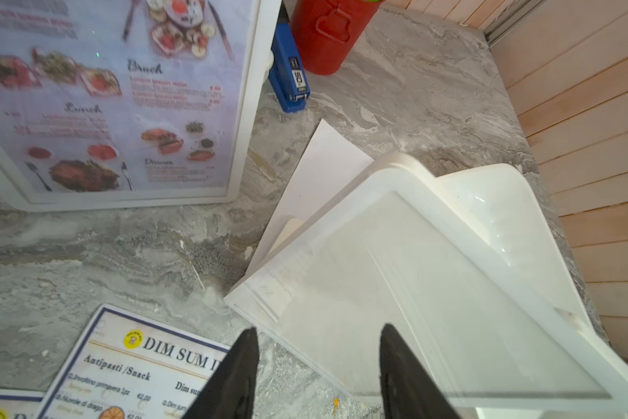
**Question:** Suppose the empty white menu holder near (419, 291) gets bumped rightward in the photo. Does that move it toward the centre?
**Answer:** no

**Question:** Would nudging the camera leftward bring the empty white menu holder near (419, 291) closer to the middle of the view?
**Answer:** no

